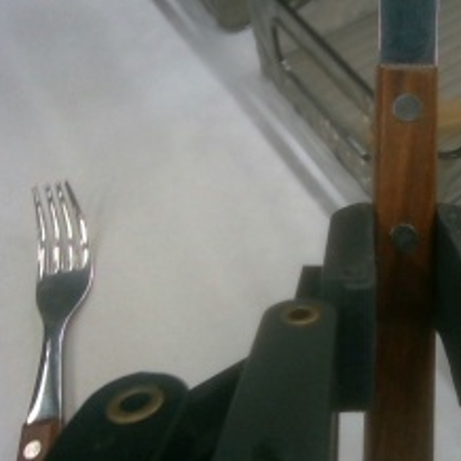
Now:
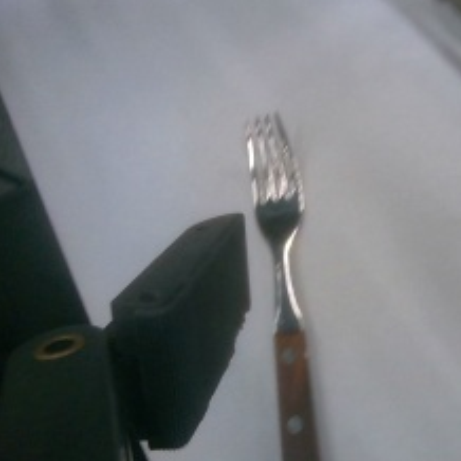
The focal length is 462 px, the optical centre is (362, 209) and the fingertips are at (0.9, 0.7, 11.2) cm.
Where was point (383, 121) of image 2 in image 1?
[190, 193]
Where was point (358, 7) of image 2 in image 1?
[187, 81]
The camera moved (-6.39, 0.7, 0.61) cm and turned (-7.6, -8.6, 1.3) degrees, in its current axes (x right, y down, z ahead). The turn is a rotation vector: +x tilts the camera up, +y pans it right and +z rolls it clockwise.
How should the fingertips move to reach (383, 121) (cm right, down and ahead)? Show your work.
Same point in image 1: (190, 193)
Lens distortion: small
With the camera's turn undone = (190, 193) rotated by (7.6, 8.6, -1.3) degrees = (263, 136)
Parallax in x = 263 - 383 = -120 px
Pixels from centre = 263 - 362 = -99 px
Depth = (focal length * move right - pixels from centre * move ahead) / parallax = (462 * (-6.39) - (-99) * 0.61) / (-120) = (-2952.18 - (-60.39)) / (-120) = -2891.79 / (-120) = 24.1 cm
Right of the camera = (x - centre x) * depth / focal length = (383 - 362) * 24.1 / 462 = 1.1 cm
Down from the camera = (y - centre y) * depth / focal length = (121 - 209) * 24.1 / 462 = -4.6 cm
Offset = (right, down, depth) - fingertips = (1.1, -4.6, 24.1) - (0.9, 0.7, 11.2) = (0.2, -5.3, 12.9) cm
Between the fingers? no
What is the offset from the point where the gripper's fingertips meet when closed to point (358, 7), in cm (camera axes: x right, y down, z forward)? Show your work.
Same point in image 1: (187, 81)
Lens distortion: small
With the camera's turn undone = (187, 81) rotated by (7.6, 8.6, -1.3) degrees = (253, 23)
Parallax in x = 253 - 358 = -105 px
Pixels from centre = 253 - 362 = -109 px
Depth = (focal length * move right - pixels from centre * move ahead) / parallax = (462 * (-6.39) - (-109) * 0.61) / (-105) = (-2952.18 - (-66.49)) / (-105) = -2885.69 / (-105) = 27.5 cm
Right of the camera = (x - centre x) * depth / focal length = (358 - 362) * 27.5 / 462 = -0.2 cm
Down from the camera = (y - centre y) * depth / focal length = (7 - 209) * 27.5 / 462 = -12.0 cm
Offset = (right, down, depth) - fingertips = (-0.2, -12.0, 27.5) - (0.9, 0.7, 11.2) = (-1.1, -12.7, 16.3) cm
Between the fingers? no
